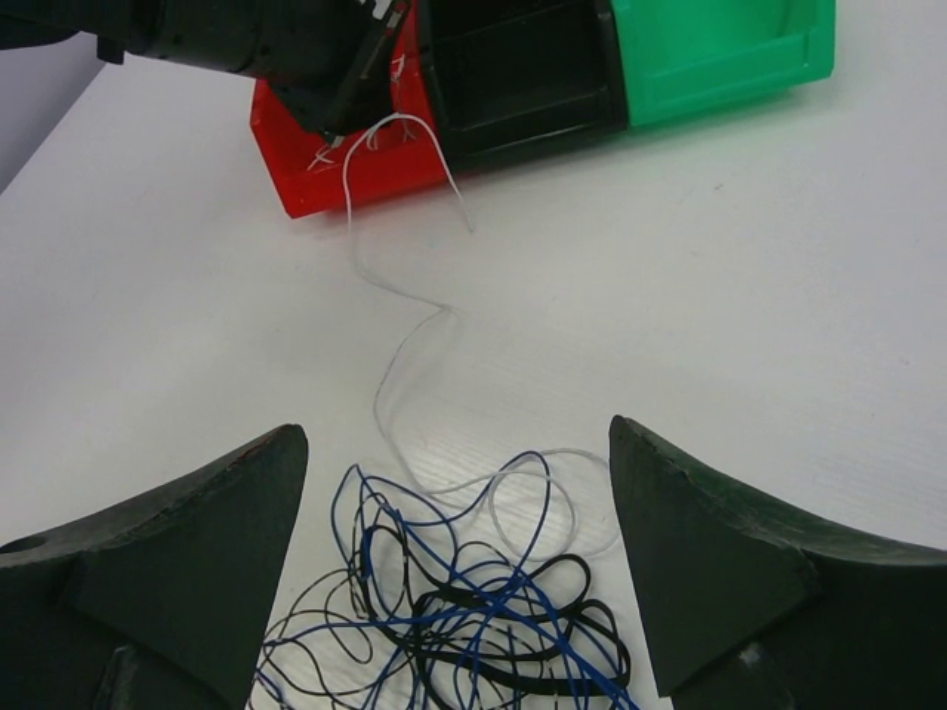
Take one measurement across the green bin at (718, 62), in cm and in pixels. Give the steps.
Physical size ≈ 12.3 cm
Opposite edges: (623, 62), (833, 62)
Apparent size = 833 − 623 = 210 px
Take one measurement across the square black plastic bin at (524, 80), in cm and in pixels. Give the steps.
Physical size ≈ 12.0 cm
Opposite edges: (426, 86), (621, 59)
Apparent size = √((621 − 426)² + (86 − 59)²) = 197 px
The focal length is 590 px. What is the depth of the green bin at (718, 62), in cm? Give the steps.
Distance = focal length × physical size ÷ apparent size = 590 × 12.3 ÷ 210 = 34.6 cm
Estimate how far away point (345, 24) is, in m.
0.319
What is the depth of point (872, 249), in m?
0.322
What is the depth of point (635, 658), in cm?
26.9
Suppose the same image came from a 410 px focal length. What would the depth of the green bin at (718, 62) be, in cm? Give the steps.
Distance = focal length × physical size ÷ apparent size = 410 × 12.3 ÷ 210 = 24.0 cm
